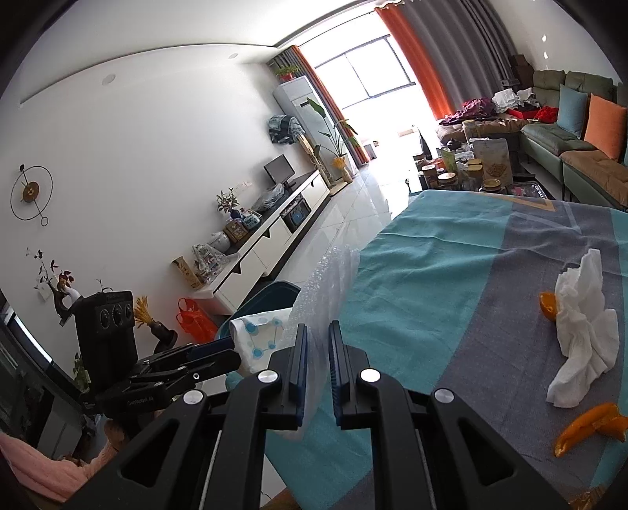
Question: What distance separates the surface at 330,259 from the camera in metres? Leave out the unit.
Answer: 0.144

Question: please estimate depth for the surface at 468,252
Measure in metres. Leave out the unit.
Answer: 0.234

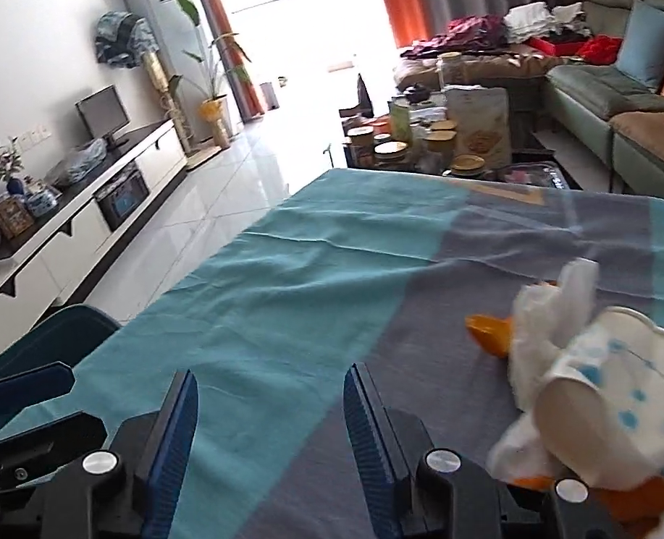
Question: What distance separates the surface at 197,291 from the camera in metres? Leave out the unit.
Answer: 0.356

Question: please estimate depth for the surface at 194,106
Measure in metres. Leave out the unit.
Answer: 3.220

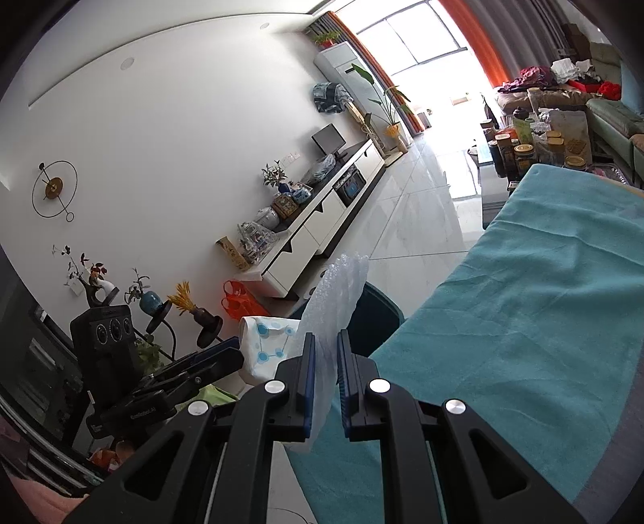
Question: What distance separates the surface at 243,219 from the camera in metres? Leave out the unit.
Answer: 1.871

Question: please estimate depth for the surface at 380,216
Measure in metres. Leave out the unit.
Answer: 1.980

